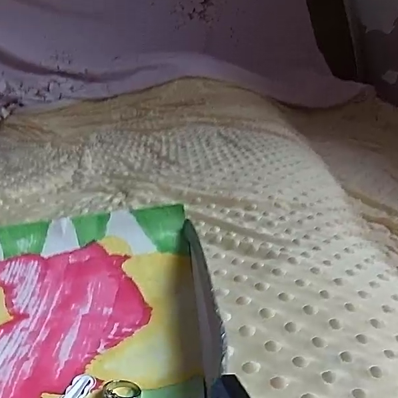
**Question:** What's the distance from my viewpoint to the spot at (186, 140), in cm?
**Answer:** The spot at (186, 140) sits about 80.9 centimetres away.

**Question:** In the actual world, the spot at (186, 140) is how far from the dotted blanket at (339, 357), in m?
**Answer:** Roughly 0.628 metres in a straight line.

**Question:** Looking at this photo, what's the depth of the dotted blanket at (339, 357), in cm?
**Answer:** Close to 22.5 centimetres.

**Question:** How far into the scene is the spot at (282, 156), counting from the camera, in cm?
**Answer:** Approximately 63.5 centimetres.

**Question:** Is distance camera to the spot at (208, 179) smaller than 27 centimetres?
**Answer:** No

